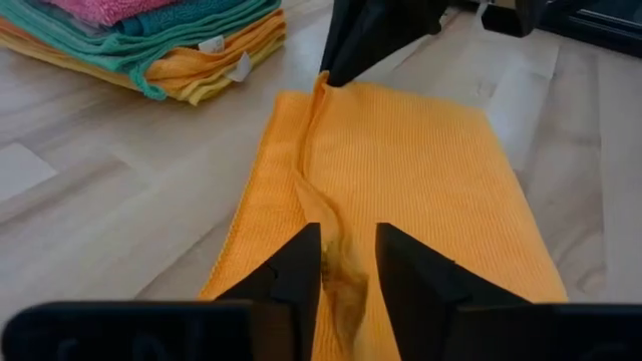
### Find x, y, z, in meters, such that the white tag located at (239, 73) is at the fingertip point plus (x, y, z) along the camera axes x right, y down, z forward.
(-0.076, -0.105, 0.142)

